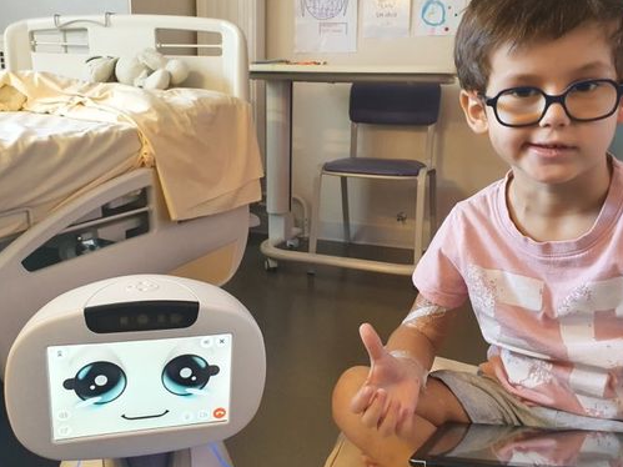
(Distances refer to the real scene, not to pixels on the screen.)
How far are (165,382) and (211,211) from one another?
2.87 feet

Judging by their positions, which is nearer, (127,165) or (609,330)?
(609,330)

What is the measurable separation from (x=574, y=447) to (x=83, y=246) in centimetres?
90

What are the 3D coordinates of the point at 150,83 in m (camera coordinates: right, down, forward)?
(-0.41, -0.38, 1.58)

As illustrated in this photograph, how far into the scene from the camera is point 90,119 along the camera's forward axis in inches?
49.0

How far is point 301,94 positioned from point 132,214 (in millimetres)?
1392

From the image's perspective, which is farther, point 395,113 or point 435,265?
point 395,113

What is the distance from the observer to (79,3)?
2.11m

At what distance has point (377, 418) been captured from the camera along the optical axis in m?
0.59

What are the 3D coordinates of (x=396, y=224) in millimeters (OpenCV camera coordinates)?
(336, -37, 2443)

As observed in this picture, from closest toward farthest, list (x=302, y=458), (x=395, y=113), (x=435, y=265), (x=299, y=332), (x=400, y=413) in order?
(x=400, y=413) < (x=435, y=265) < (x=302, y=458) < (x=299, y=332) < (x=395, y=113)

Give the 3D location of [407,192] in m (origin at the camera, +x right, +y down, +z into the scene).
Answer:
(0.38, -0.16, 2.41)

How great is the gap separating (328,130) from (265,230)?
0.49m

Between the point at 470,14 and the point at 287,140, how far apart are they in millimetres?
1409

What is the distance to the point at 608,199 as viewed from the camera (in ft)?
2.05

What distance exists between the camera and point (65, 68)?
1.81 metres

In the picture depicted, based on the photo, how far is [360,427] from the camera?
667mm

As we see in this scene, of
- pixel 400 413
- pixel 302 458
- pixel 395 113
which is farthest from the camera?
pixel 395 113

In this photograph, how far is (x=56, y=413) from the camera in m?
0.54

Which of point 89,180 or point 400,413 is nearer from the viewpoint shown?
point 400,413

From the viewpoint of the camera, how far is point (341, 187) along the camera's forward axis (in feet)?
8.10

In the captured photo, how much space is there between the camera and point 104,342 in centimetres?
54

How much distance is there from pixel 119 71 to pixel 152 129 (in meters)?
0.52
